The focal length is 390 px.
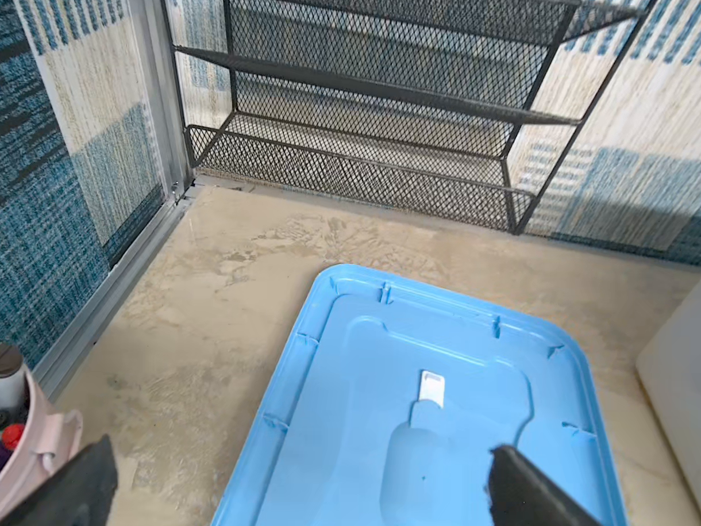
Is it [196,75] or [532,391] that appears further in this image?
[196,75]

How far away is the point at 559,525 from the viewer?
77mm

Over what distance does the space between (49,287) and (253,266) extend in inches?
7.71

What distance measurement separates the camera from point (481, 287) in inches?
16.90

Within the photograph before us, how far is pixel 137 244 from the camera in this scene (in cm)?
45.1

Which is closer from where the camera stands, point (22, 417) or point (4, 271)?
point (22, 417)

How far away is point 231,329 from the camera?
347 mm

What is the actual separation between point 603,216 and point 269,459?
1.542 ft

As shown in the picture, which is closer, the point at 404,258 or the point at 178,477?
the point at 178,477

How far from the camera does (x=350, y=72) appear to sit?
0.429 m

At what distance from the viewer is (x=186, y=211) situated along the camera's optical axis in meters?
0.456

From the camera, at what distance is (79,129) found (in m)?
0.340

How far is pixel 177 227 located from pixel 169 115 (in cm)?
13.6

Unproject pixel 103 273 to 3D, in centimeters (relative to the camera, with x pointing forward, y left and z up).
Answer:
(41.3, 28.7, -1.2)

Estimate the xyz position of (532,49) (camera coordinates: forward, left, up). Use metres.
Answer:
(0.374, -0.165, 0.185)

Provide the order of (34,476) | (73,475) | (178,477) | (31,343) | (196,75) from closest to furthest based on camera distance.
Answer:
(73,475) → (34,476) → (178,477) → (31,343) → (196,75)

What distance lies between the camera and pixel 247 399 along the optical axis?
30.6cm

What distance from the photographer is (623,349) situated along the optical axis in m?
0.398

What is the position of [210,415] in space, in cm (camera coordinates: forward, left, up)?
(29.2, 11.1, -11.0)

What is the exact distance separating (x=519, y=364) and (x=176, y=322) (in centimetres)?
31.0

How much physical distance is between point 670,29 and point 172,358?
1.745 feet

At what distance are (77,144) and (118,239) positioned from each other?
4.81 inches

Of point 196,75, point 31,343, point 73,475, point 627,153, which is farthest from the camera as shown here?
point 627,153
